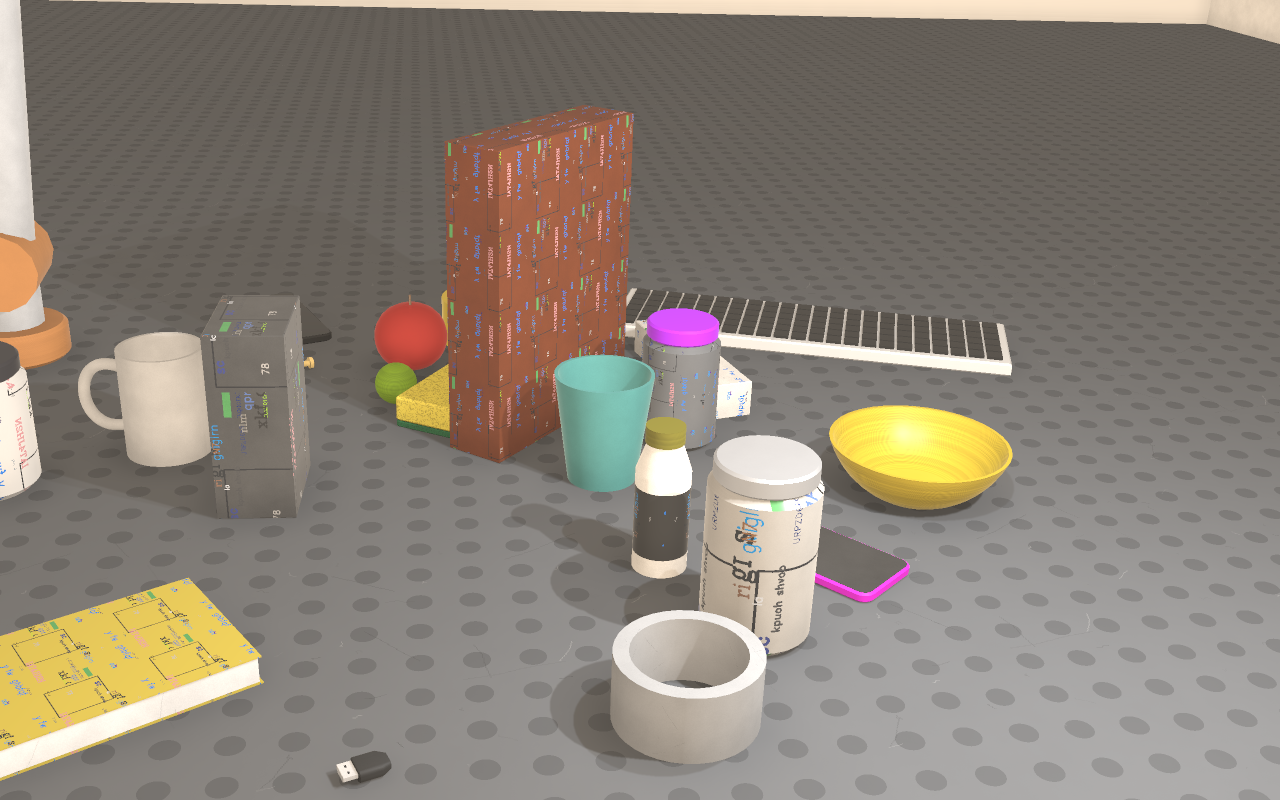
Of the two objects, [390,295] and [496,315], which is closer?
[496,315]

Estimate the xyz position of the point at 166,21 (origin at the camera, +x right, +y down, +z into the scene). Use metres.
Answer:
(-1.220, -0.975, 3.436)

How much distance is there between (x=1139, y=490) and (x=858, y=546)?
0.985 feet

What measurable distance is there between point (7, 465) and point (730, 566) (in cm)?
59.5

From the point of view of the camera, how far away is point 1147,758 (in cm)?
83.3

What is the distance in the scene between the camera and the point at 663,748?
80.9cm

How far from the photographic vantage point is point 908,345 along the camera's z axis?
143.8cm

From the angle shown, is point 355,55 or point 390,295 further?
point 355,55

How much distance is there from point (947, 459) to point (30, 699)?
759 millimetres

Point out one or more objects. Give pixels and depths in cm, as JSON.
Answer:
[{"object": "jar", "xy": [684, 370], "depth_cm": 117.3}, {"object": "plug", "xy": [364, 767], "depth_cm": 78.3}]

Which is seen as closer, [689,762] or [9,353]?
[689,762]

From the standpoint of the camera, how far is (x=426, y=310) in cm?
134.1

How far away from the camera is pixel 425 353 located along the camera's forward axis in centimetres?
133.3

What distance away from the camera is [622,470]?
112.8cm

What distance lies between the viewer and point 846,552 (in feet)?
3.408

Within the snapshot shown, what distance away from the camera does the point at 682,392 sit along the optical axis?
118.1 cm

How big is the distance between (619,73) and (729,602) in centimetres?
227.5

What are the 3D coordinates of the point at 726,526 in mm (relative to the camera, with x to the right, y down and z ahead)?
(57, 84, 883)
